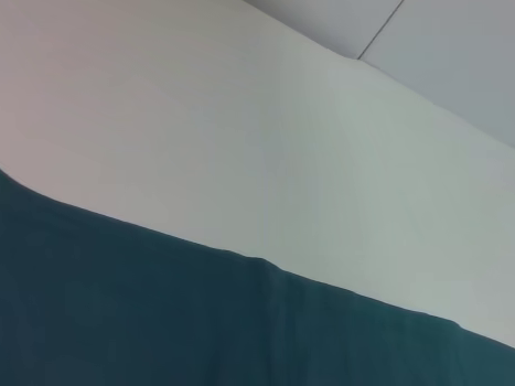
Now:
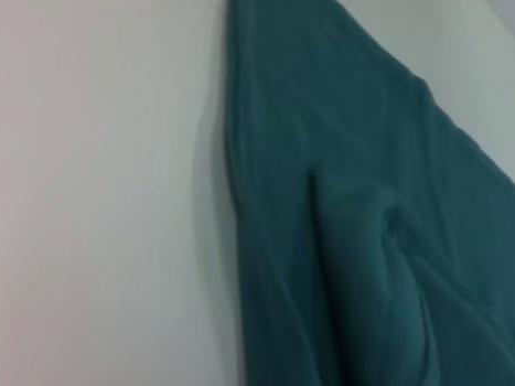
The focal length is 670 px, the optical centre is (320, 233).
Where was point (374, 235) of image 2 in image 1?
out of view
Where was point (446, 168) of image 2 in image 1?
[299, 359]
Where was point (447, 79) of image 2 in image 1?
[309, 214]
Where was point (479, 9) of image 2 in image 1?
[359, 82]
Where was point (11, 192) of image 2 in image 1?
out of view
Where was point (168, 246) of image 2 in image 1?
out of view
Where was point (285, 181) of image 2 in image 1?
out of view
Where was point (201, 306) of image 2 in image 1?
out of view
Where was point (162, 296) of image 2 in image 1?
out of view
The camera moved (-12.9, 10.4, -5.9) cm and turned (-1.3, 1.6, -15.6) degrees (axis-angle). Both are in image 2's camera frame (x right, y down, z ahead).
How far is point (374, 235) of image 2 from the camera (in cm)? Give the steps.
Same point in image 1: out of view, so can't triangulate
Depth ≈ 32.5 cm
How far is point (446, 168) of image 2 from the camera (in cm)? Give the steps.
Same point in image 1: (299, 359)
Lens distortion: small
With the camera's turn undone = (299, 359) rotated by (1.3, -1.6, 15.6) degrees = (250, 331)
Disparity in x = 250 - 446 = -196 px
Pixels from centre = 250 - 320 = -70 px
Depth = (focal length × move right - pixels from centre × move ahead) / disparity = (670 × (-12.9) - (-70) × (-5.9)) / (-196) = (-8643 - 413) / (-196) = -9056 / (-196) = 46.2 cm
